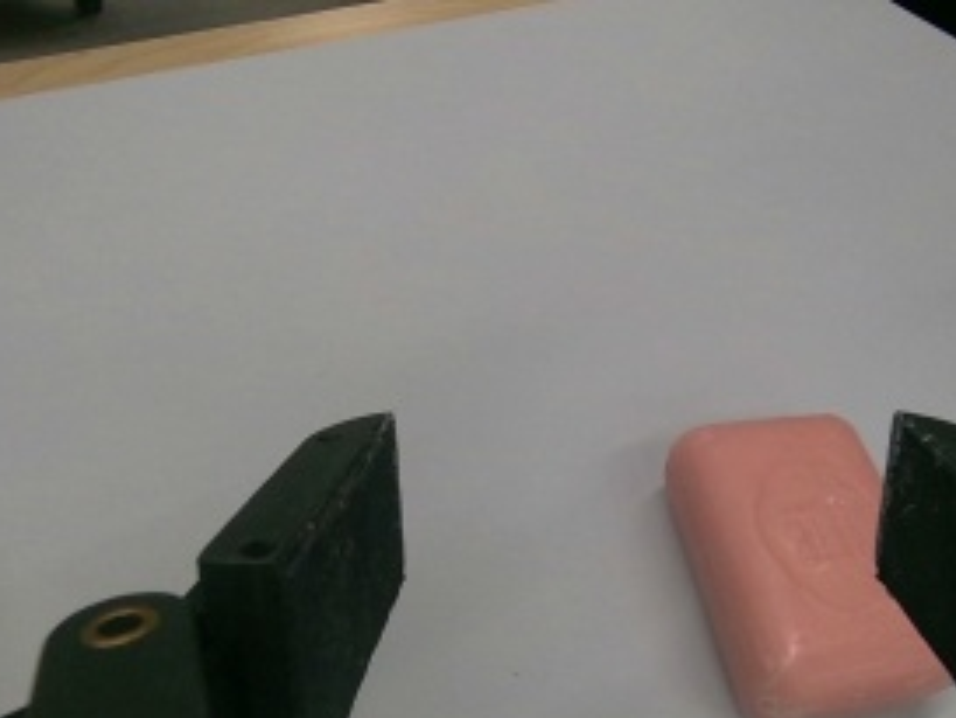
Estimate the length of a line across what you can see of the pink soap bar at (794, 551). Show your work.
True span ≈ 7.6 cm
Edge pixels: (751, 422), (851, 717)
Span in the image = √((851 − 751)² + (717 − 422)²) = 311 px
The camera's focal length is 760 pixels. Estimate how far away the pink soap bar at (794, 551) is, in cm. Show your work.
Depth = focal length × true span ÷ span in the image = 760 × 7.6 ÷ 311 = 18.6 cm
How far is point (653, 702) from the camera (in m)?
0.182
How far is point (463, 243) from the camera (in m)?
0.284
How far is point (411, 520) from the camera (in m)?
0.207
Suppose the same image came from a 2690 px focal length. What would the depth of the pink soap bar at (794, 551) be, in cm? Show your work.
Depth = focal length × true span ÷ span in the image = 2690 × 7.6 ÷ 311 = 65.7 cm
